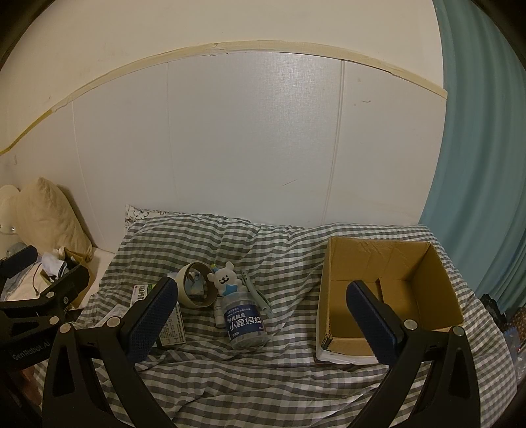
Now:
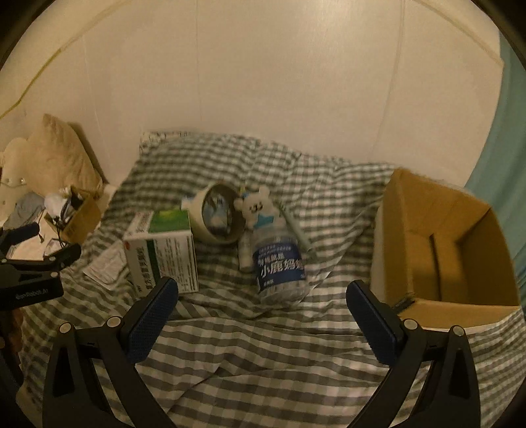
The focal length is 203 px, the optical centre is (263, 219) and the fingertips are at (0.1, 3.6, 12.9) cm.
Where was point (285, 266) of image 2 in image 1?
[246, 322]
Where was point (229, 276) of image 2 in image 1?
[208, 331]
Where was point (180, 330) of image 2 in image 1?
[176, 368]
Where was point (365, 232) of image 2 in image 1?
[314, 288]
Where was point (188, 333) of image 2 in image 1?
[182, 370]
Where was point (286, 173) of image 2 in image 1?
[248, 246]
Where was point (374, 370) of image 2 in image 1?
[322, 390]
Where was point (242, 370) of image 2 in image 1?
[221, 392]
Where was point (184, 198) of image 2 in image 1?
[169, 272]
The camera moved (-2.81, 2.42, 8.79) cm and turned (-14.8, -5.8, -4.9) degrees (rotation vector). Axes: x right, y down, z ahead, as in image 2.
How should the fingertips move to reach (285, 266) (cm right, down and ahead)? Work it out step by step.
In image 1: (246, 322)
Lens distortion: too large to triangulate
Depth ≈ 20.7 cm
Right of the camera = (x - centre x) · depth / focal length = (285 - 263) · 20.7 / 203 = 2.2 cm
Down from the camera = (y - centre y) · depth / focal length = (266 - 219) · 20.7 / 203 = 4.8 cm
From the fingertips = (right, down, depth) - fingertips = (2.2, 4.8, 20.7) - (0.1, 3.6, 12.9) = (2.1, 1.2, 7.8) cm
Between the fingers? no
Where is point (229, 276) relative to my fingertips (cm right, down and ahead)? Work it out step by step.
In image 1: (208, 331)
Lens distortion: too large to triangulate
Depth ≈ 25.1 cm
Right of the camera ≈ -4.3 cm
Down from the camera ≈ 7.2 cm
From the fingertips = (right, down, depth) - fingertips = (-4.3, 7.2, 25.1) - (0.1, 3.6, 12.9) = (-4.4, 3.6, 12.2) cm
Between the fingers? no
